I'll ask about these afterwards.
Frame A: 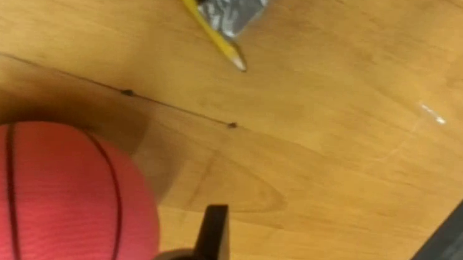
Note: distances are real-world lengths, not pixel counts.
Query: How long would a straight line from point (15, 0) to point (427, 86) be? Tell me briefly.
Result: Estimated: 25 cm.
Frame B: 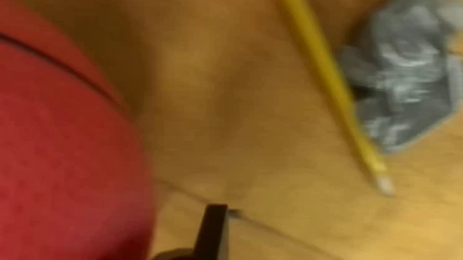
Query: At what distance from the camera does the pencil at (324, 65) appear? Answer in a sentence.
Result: That's 16 cm.
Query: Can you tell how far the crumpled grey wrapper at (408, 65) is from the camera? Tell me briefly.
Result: About 15 cm.
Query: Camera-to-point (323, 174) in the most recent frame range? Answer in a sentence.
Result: It's 19 cm away.
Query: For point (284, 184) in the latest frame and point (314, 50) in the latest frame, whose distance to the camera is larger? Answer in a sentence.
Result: The farther one is point (284, 184) in the latest frame.
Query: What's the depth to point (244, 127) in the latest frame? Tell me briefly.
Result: Approximately 18 cm.
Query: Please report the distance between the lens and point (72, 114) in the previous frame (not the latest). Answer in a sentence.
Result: It's about 27 cm away.
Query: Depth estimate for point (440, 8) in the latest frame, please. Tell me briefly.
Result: 15 cm from the camera.
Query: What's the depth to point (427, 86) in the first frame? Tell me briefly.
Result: About 31 cm.
